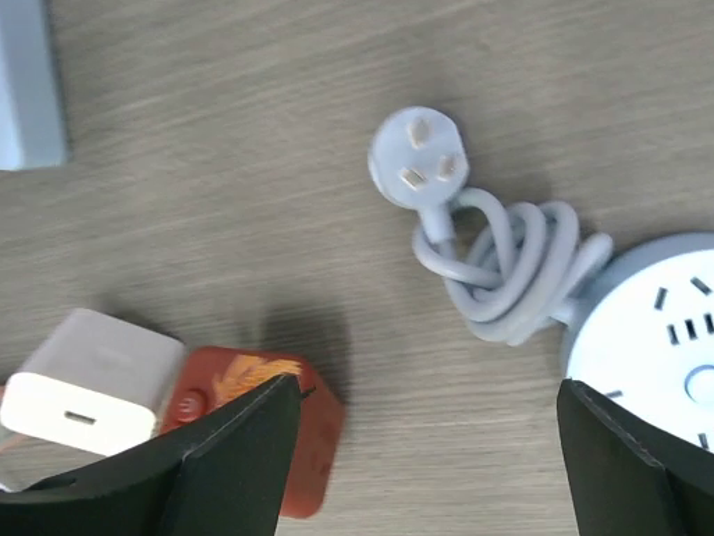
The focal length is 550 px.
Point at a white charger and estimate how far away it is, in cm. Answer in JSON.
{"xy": [92, 387], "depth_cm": 22.0}
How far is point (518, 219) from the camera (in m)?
0.20
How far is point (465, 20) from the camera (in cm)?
20.3
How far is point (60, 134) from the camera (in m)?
0.25
